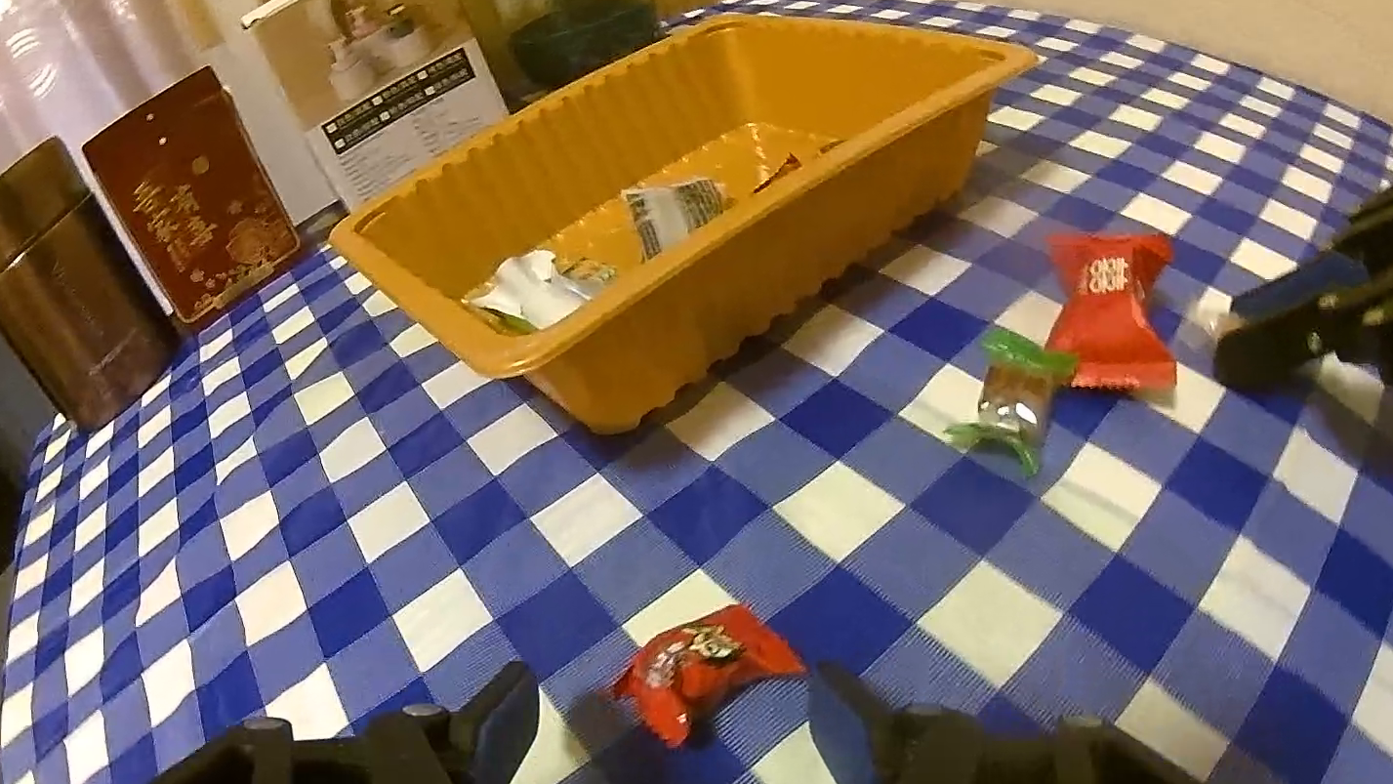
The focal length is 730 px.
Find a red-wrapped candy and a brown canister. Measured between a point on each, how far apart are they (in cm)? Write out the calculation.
Red-wrapped candy: pixel (681, 677), depth ≈ 16.6 cm
Brown canister: pixel (90, 355), depth ≈ 37.0 cm
Difference in the image plane ≈ 42.4 cm
Depth difference = 37.0 - 16.6 = 20.4 cm
Total distance = √(difference in the image plane² + depth difference²) = √(42.4² + 20.4²) = 47.1 cm
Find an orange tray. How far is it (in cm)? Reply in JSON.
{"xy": [877, 135], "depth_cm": 22.2}
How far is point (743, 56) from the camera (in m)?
0.377
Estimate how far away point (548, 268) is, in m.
0.299
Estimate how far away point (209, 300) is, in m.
0.434
